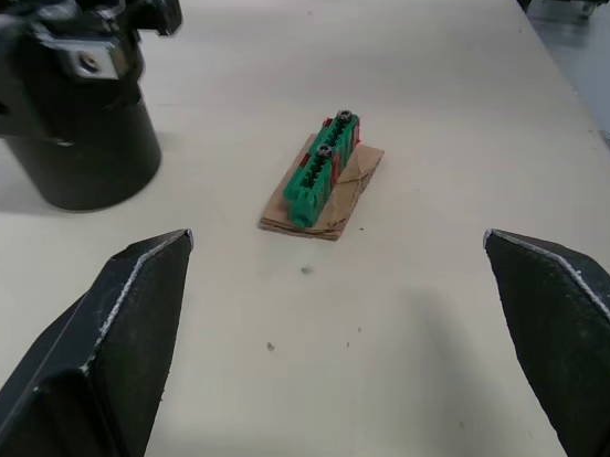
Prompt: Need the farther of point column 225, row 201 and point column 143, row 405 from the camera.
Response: Point column 225, row 201.

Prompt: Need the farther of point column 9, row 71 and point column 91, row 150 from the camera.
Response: Point column 91, row 150.

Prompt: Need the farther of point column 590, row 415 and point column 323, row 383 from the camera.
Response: Point column 323, row 383.

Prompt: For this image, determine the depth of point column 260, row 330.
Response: Roughly 121mm.

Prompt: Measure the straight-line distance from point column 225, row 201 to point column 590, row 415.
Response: Roughly 120mm.

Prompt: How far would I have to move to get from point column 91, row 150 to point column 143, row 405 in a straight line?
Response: Roughly 91mm.

